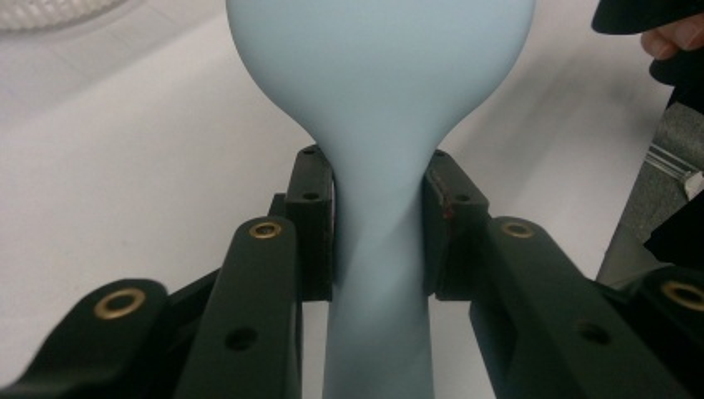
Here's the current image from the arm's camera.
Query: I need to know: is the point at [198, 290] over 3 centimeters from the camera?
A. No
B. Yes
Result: B
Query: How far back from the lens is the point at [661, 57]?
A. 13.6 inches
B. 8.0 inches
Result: B
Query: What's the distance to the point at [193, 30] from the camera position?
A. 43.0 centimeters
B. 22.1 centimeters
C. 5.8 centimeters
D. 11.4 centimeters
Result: B
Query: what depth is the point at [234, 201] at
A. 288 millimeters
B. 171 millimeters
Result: B
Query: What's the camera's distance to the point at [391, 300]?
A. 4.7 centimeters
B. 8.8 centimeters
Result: B
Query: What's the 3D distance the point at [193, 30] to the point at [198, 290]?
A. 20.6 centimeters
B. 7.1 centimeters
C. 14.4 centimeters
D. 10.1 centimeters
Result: A
